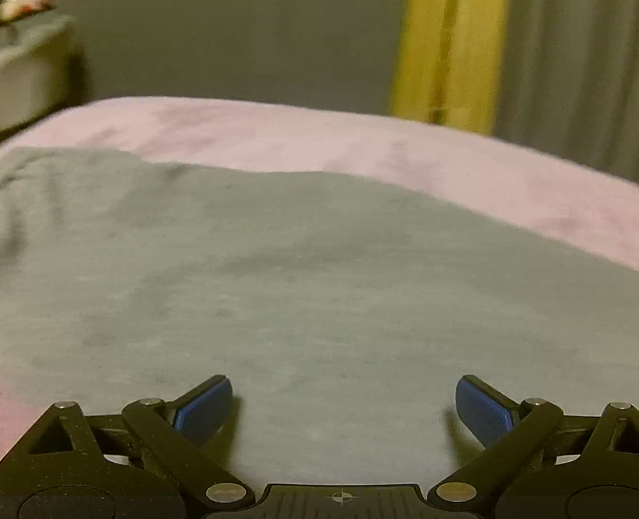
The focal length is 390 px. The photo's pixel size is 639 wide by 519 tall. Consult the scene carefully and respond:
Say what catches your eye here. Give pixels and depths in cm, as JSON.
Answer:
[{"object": "yellow strip", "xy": [449, 29], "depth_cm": 91.3}, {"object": "pink bedspread", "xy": [496, 170], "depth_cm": 36.7}]

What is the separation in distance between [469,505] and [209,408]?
0.085 metres

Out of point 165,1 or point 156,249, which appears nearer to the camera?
point 156,249

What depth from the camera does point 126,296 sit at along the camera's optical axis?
0.666ft

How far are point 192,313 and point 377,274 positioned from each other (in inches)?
4.12

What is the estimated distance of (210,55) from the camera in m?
1.113

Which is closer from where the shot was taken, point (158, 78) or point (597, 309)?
point (597, 309)

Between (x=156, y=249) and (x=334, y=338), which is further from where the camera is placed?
(x=156, y=249)

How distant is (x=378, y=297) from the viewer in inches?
8.18

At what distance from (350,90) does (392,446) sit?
1.123 meters

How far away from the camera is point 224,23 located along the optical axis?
104.2 centimetres

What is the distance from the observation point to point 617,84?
2.751 feet

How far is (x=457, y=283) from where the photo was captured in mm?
213

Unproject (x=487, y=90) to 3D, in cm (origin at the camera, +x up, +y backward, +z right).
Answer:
(49.4, -96.7, 47.1)

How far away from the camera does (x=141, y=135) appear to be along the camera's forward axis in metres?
0.377

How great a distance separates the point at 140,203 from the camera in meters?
0.261

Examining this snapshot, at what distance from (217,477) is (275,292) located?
5.74 inches

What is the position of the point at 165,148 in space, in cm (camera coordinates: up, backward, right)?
(11.2, -35.6, -15.4)
